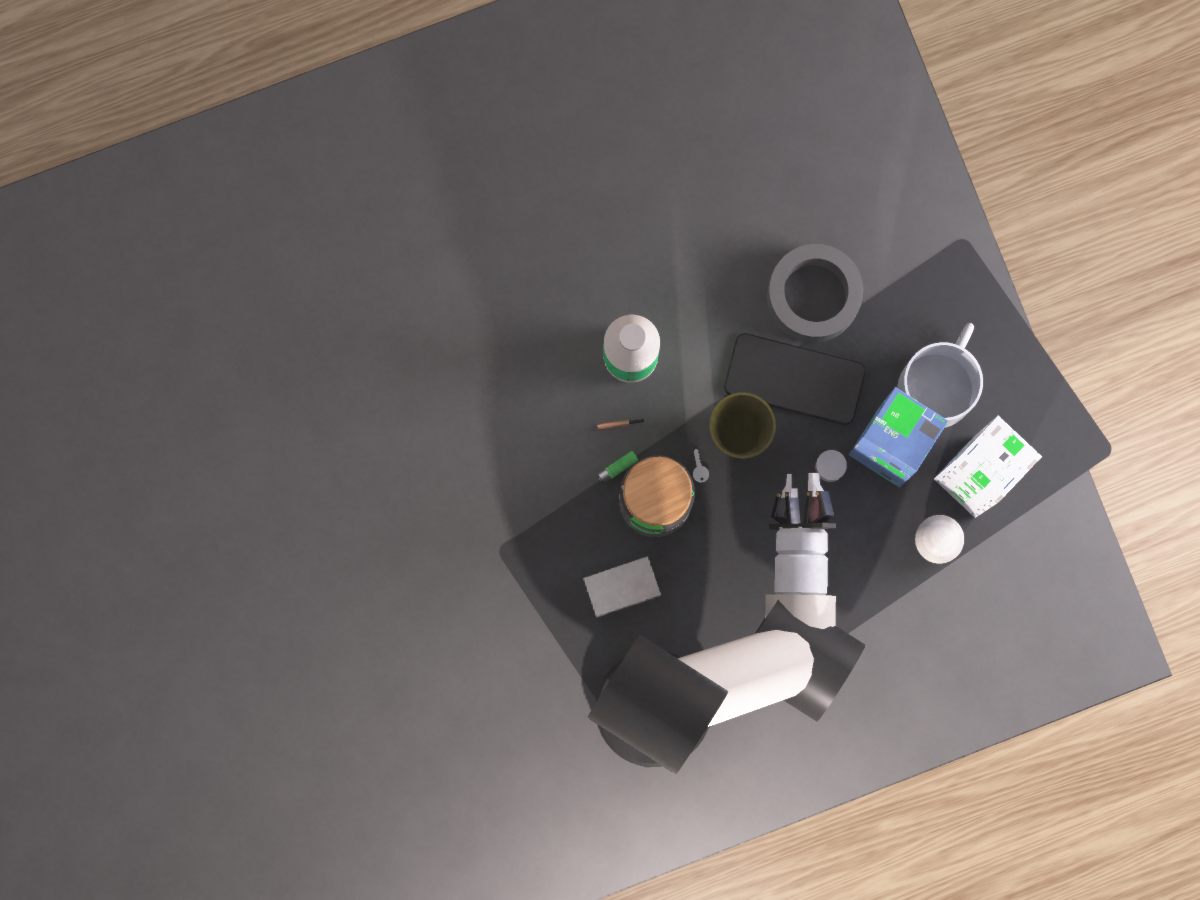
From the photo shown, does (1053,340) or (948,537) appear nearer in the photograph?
(948,537)

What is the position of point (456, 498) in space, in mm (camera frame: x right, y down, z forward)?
(-170, 58, 3585)

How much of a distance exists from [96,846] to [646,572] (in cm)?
72.0

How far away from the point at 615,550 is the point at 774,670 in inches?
12.84

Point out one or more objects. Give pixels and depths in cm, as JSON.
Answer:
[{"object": "ball", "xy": [939, 539], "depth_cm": 352.3}, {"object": "mug", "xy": [944, 378], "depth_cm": 359.7}]

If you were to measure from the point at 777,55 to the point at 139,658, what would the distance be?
1.05 meters

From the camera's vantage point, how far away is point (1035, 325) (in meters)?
4.38

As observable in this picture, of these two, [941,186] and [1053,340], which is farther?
[1053,340]

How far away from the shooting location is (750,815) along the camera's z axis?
11.633 ft

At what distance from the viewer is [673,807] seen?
3546mm

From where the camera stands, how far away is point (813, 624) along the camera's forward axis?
3.42 meters

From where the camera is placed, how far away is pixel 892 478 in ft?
11.65

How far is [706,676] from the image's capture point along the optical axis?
10.602 feet

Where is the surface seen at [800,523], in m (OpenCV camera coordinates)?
(0.229, 0.084, 3.447)

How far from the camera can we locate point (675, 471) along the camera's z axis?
345.1 cm

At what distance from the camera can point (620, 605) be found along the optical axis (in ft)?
11.63

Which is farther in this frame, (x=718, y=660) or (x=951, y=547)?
(x=951, y=547)

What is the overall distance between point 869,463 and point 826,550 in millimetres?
158
